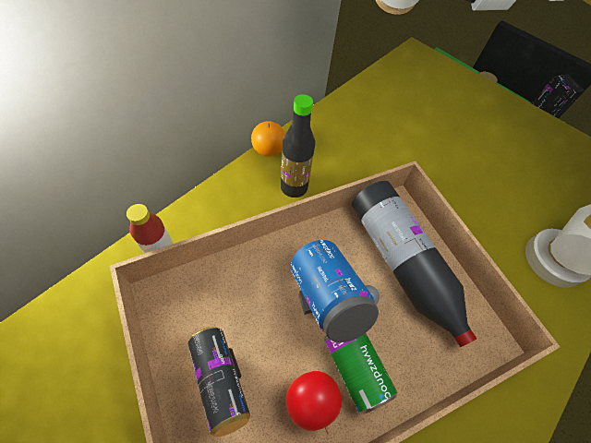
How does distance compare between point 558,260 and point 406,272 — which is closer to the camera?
point 406,272

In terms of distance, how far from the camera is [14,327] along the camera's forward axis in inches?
22.49

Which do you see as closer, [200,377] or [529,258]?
[200,377]

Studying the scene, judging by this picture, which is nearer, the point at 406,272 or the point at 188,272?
the point at 406,272

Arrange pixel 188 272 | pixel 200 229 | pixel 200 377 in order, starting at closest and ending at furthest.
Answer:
pixel 200 377 < pixel 188 272 < pixel 200 229

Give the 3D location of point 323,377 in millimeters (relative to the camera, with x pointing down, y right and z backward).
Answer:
(224, 41, -500)

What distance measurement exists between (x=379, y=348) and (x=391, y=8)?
0.599 m

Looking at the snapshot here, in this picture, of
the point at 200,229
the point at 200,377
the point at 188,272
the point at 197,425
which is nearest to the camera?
the point at 200,377

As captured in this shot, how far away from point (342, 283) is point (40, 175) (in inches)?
28.53

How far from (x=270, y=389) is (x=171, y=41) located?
772 millimetres

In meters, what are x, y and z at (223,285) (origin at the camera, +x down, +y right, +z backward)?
(0.116, -0.131, -0.627)

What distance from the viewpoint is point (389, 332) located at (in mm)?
605

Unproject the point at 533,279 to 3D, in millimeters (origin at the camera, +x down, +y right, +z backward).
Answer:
(113, 465, -679)

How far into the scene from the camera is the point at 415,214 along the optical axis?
28.87 inches

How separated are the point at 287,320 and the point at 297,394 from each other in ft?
0.460

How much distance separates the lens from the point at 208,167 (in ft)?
4.009

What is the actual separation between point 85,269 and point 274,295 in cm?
34.6

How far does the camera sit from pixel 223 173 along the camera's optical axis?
757 millimetres

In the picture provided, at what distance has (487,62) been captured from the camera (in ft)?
6.160

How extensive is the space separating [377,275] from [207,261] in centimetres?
32.1

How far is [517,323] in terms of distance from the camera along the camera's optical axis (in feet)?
1.952

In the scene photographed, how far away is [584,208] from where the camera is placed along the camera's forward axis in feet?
2.093

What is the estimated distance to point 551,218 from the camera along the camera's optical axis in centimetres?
75.6
